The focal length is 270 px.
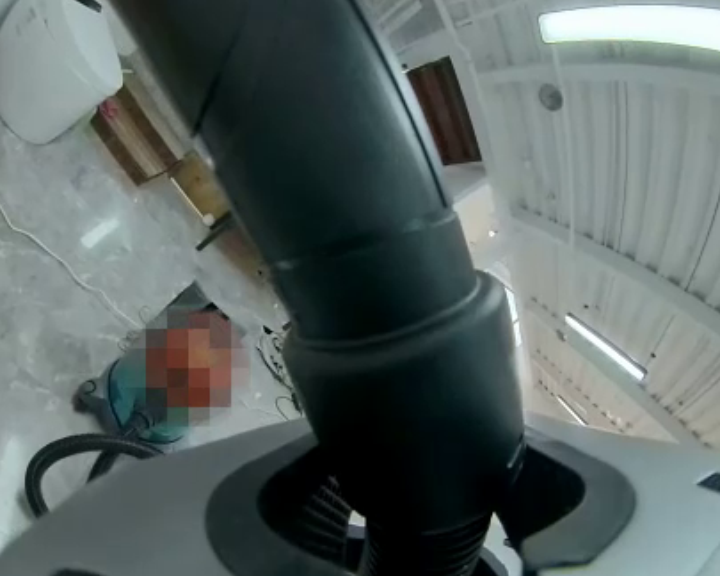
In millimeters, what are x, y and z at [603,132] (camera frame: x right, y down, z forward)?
(1708, -1154, 1275)

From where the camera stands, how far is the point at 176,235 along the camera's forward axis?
162.6cm

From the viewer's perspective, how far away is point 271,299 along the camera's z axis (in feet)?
8.11

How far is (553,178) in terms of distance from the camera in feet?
6.79

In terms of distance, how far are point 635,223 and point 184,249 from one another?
3.32 meters

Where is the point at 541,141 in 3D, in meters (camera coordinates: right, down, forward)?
(1.622, -1.383, 1.926)

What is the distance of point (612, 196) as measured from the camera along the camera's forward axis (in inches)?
60.09

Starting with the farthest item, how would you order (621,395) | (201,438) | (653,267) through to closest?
(621,395), (653,267), (201,438)

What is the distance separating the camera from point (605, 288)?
2.16 m

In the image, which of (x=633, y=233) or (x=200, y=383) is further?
(x=633, y=233)

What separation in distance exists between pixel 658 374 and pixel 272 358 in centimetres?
387.6

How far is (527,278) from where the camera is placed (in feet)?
12.07

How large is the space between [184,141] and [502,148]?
2892 millimetres

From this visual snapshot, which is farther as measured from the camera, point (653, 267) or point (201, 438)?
point (653, 267)

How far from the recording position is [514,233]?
3068 millimetres

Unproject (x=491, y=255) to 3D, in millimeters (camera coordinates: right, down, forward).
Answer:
(1680, -426, 3171)

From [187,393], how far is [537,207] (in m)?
3.36

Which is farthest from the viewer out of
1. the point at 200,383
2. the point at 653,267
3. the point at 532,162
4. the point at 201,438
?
the point at 532,162

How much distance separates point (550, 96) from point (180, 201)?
2706mm

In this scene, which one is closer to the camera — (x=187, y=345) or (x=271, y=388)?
(x=187, y=345)

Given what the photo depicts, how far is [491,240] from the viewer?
10.499 feet

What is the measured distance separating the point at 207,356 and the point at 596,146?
2623 mm

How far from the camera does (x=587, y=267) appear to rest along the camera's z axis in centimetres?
227.3
